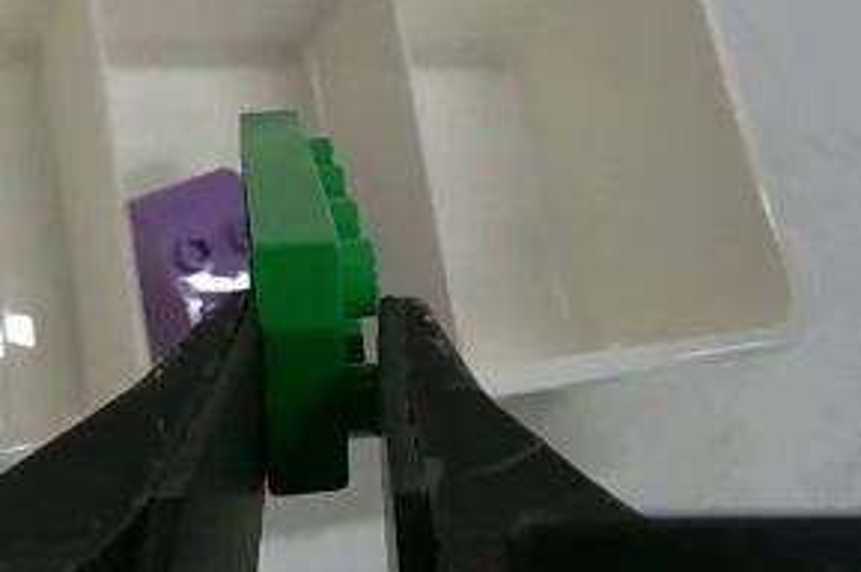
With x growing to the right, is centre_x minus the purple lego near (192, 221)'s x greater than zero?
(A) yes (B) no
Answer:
A
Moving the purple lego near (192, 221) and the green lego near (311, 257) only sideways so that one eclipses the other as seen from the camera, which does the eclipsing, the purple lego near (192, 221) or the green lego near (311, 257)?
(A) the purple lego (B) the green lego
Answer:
B
